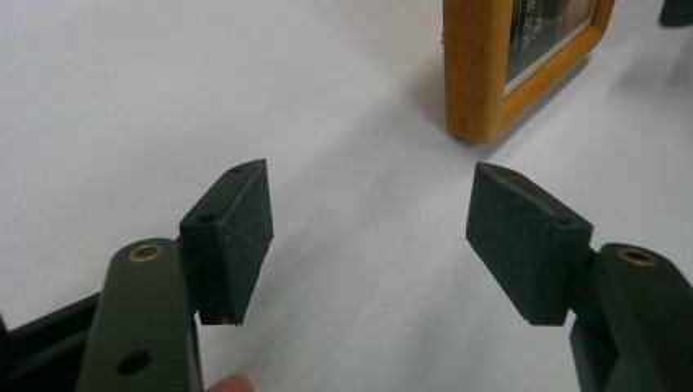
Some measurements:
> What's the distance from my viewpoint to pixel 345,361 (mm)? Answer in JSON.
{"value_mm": 111}
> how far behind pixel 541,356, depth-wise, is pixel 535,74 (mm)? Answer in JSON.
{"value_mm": 47}
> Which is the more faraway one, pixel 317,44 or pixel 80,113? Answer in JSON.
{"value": "pixel 317,44"}
